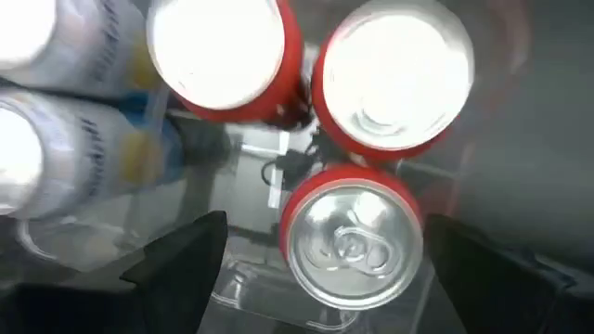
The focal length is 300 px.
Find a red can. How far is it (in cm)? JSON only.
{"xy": [227, 42], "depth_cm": 12.2}
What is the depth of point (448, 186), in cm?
24.0
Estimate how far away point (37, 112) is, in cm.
14.0
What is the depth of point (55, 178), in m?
0.143
